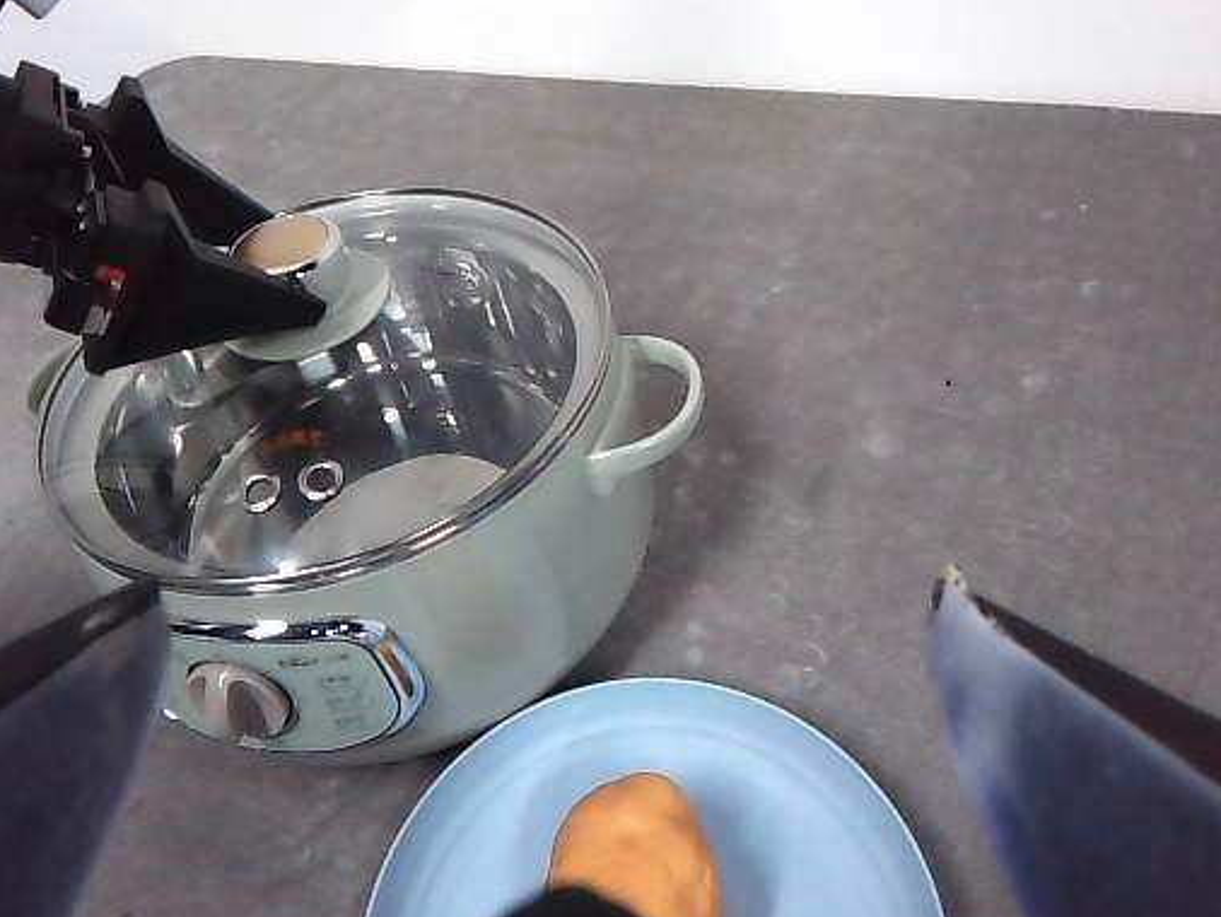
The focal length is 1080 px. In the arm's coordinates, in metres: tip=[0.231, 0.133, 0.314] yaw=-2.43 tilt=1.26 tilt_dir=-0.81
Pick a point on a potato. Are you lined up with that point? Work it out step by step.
Potato: at (643, 857)
Spot straight below the gripper: below the image
Gap right in the image ≈ 0.000 m
Gap up in the image ≈ 0.092 m
Image right, in the arm's axes = (cos(yaw), sin(yaw)) = (cos(-2.43), sin(-2.43)) = (-0.757, -0.653)
Image up, in the arm's axes = (-sin(yaw), cos(yaw)) = (0.653, -0.757)
Move = gap right * image right + gap up * image up = 0.000 * (-0.757, -0.653) + 0.092 * (0.653, -0.757) = (0.060, -0.070) m
New position = tip + move = (0.231, 0.133) + (0.060, -0.070) = (0.291, 0.063) m
Distance to move = sqrt(0.060^2 + (-0.070)^2) = 0.092 m
Lined up (within 0.02 m)? 0.092 >= 0.02, so no
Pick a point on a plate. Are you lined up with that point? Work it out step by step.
Plate: at (848, 838)
Spot straight below the gripper: below the image
Gap right in the image ≈ 0.073 m
Gap up in the image ≈ 0.120 m
Image right, in the arm's axes = (cos(yaw), sin(yaw)) = (cos(-2.43), sin(-2.43)) = (-0.757, -0.653)
Image up, in the arm's axes = (-sin(yaw), cos(yaw)) = (0.653, -0.757)
Move = gap right * image right + gap up * image up = 0.073 * (-0.757, -0.653) + 0.120 * (0.653, -0.757) = (0.023, -0.139) m
New position = tip + move = (0.231, 0.133) + (0.023, -0.139) = (0.254, -0.006) m
Distance to move = sqrt(0.023^2 + (-0.139)^2) = 0.141 m
Lined up (within 0.02 m)? 0.141 >= 0.02, so no
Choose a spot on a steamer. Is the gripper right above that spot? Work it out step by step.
Steamer: at (488, 548)
Spot straight below the gripper: below the image
Gap right in the image ≈ -0.046 m
Gap up in the image ≈ 0.177 m
Image right, in the arm's axes = (cos(yaw), sin(yaw)) = (cos(-2.43), sin(-2.43)) = (-0.757, -0.653)
Image up, in the arm's axes = (-sin(yaw), cos(yaw)) = (0.653, -0.757)
Move = gap right * image right + gap up * image up = -0.046 * (-0.757, -0.653) + 0.177 * (0.653, -0.757) = (0.150, -0.104) m
New position = tip + move = (0.231, 0.133) + (0.150, -0.104) = (0.381, 0.029) m
Distance to move = sqrt(0.150^2 + (-0.104)^2) = 0.183 m
Lined up (within 0.02 m)? 0.183 >= 0.02, so no
